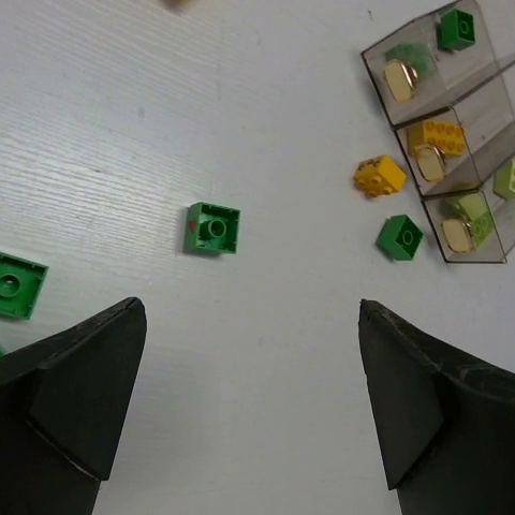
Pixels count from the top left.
I need the green lego @ x=8, y=283 at the yellow brick @ x=379, y=176. Do I move it left or right in the picture?
a. right b. left
a

Against the green lego @ x=8, y=283, is the small green brick @ x=400, y=236 farther from or nearer to the camera? Pick farther or closer.
a. farther b. closer
a

In the camera view, which way is the green lego @ x=8, y=283 from the small green brick @ x=400, y=236: left or right?
a. left b. right
a

Would getting the yellow brick @ x=379, y=176 to the green lego @ x=8, y=283 involve moving it closer to the camera or farther from the camera?
a. closer b. farther
a

As seen in the frame, should the yellow brick @ x=379, y=176 be carried up or down to reach the green lego @ x=8, y=283?
a. up b. down
b

